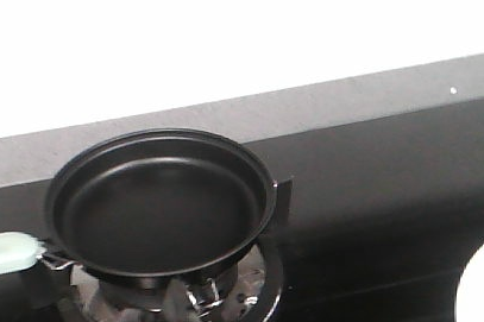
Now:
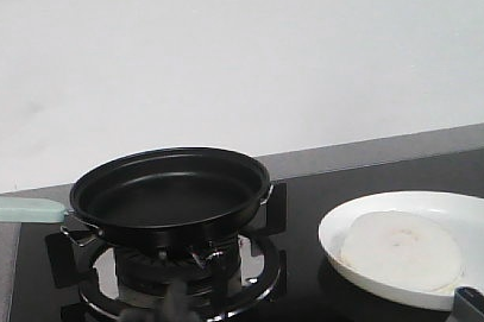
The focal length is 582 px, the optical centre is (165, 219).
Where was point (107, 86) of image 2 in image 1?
[78, 21]
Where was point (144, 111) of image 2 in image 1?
[122, 48]
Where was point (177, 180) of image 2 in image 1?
[166, 168]
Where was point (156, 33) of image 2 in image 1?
out of view
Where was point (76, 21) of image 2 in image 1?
out of view
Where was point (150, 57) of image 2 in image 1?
out of view
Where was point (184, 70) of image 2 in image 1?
[170, 0]
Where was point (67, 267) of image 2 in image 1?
[44, 288]
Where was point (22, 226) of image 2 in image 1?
out of view
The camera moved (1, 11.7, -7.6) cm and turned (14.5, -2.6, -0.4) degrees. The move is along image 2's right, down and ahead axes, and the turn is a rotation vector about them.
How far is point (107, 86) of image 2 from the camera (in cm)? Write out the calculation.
In image 1: (78, 21)
Lens distortion: small
Without the rotation = (78, 21) rotated by (-14.5, 2.6, 0.4) degrees = (109, 176)
Parallax in y = 176 − 86 = 90 px
Pixels from centre = 176 − 219 = -43 px
Depth = (focal length × move down − pixels from centre × move ahead) / parallax = (582 × 11.7 − (-43) × (-7.6)) / 90 = (6809.4 − 326.8) / 90 = 6482.6 / 90 = 72.0 cm
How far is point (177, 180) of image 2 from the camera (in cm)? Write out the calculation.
In image 1: (166, 168)
Lens distortion: small
Without the rotation = (166, 168) rotated by (-14.5, 2.6, 0.4) degrees = (193, 316)
Parallax in y = 316 − 180 = 136 px
Pixels from centre = 316 − 219 = 97 px
Depth = (focal length × move down − pixels from centre × move ahead) / parallax = (582 × 11.7 − 97 × (-7.6)) / 136 = (6809.4 − (-737.2)) / 136 = 7546.6 / 136 = 55.5 cm
